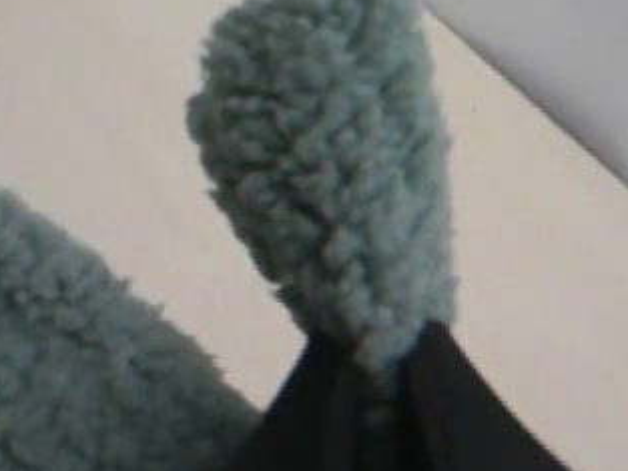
### What's the camera's distance to the surface at <432, 355>? Round it.
approx. 11 centimeters

### What distance separates the surface at <388, 157> from the camera? Round it.
approx. 11 centimeters

### Let me know the depth of the surface at <474, 135>. Round it.
approx. 45 centimeters

### which is nearer, the surface at <626, 341> or the surface at <400, 323>
the surface at <400, 323>

### Which one is closer up, the surface at <370, 337> or the surface at <566, 95>?
the surface at <370, 337>

### Q: distance between the surface at <388, 157> and the surface at <370, 337>? Round it.
approx. 2 centimeters

### Can you measure the surface at <400, 323> to the surface at <566, 95>? Round it.
approx. 39 centimeters

